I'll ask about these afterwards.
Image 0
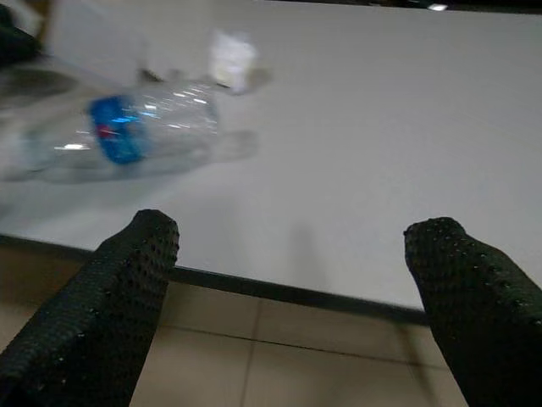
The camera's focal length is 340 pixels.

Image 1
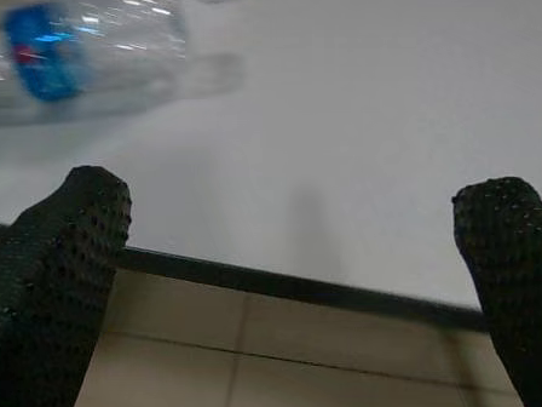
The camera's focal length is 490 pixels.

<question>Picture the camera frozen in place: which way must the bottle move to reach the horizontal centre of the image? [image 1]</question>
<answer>right</answer>
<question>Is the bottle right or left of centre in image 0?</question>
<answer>left</answer>
